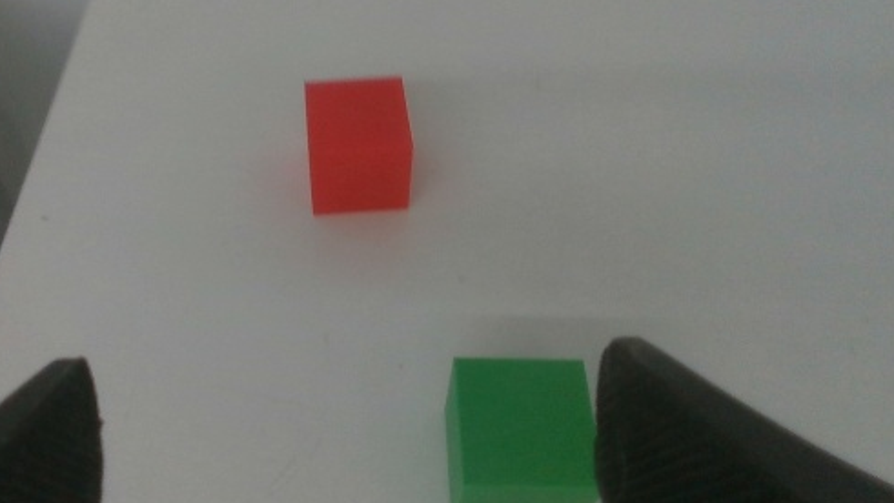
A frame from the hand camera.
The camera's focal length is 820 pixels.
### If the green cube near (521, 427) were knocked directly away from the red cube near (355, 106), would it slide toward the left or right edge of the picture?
right

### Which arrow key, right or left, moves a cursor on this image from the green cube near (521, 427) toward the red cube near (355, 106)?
left

